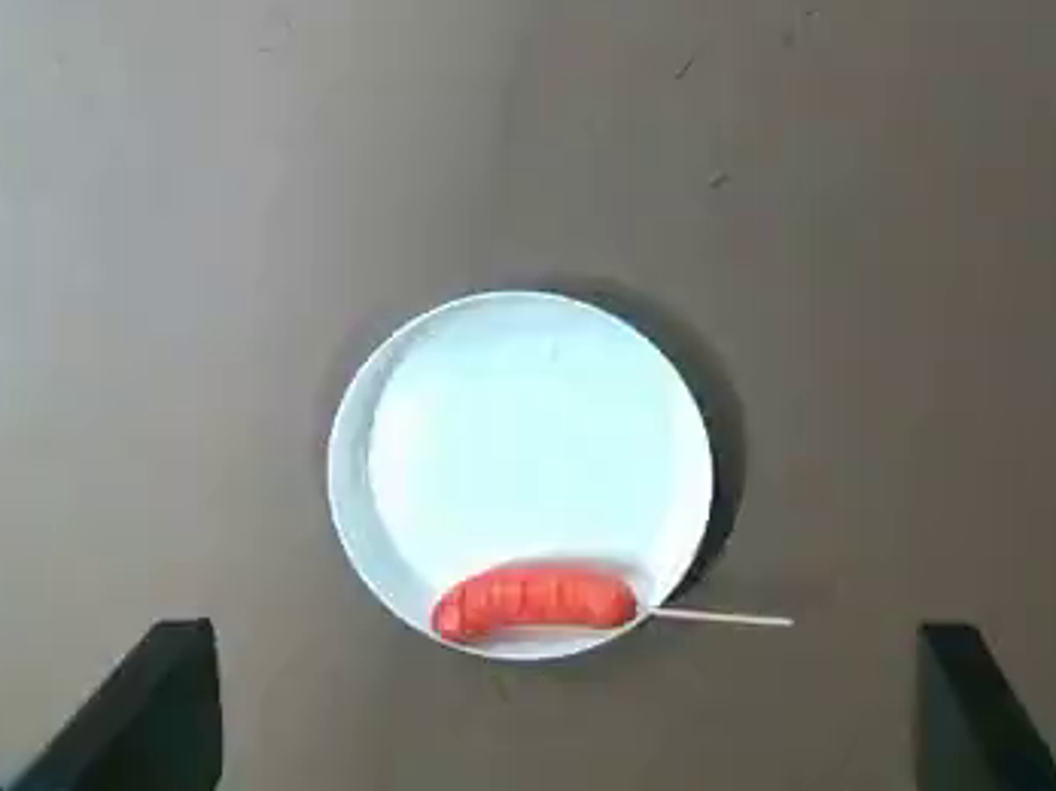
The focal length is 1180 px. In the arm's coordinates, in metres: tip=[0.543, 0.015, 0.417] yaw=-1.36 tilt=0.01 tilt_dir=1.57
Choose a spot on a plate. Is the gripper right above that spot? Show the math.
Plate: pixel (518, 427)
Spot straight below the gripper: (630, 237)
Offset right in the picture ≈ -0.055 m
Offset up in the picture ≈ -0.094 m
Picture right, in the arm's axes = (cos(yaw), sin(yaw)) = (cos(-1.36), sin(-1.36)) = (0.209, -0.978)
Picture up, in the arm's axes = (-sin(yaw), cos(yaw)) = (0.978, 0.209)
Move = offset right × picture right + offset up × picture up = -0.055 × (0.209, -0.978) + (-0.094) × (0.978, 0.209) = (-0.103, 0.034) m
New position = tip + move = (0.543, 0.015) + (-0.103, 0.034) = (0.440, 0.049) m
Length of the move = √((-0.103)² + 0.034²) = 0.108 m
Lined up (within 0.02 m)? 0.108 ≥ 0.02, so no
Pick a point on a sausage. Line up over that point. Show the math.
Sausage: pixel (524, 594)
Spot straight below the gripper: (630, 237)
Offset right in the picture ≈ -0.051 m
Offset up in the picture ≈ -0.169 m
Picture right, in the arm's axes = (cos(yaw), sin(yaw)) = (cos(-1.36), sin(-1.36)) = (0.209, -0.978)
Picture up, in the arm's axes = (-sin(yaw), cos(yaw)) = (0.978, 0.209)
Move = offset right × picture right + offset up × picture up = -0.051 × (0.209, -0.978) + (-0.169) × (0.978, 0.209) = (-0.176, 0.015) m
New position = tip + move = (0.543, 0.015) + (-0.176, 0.015) = (0.367, 0.030) m
Length of the move = √((-0.176)² + 0.015²) = 0.177 m
Lined up before the move (within 0.02 m)? 0.177 ≥ 0.02, so no
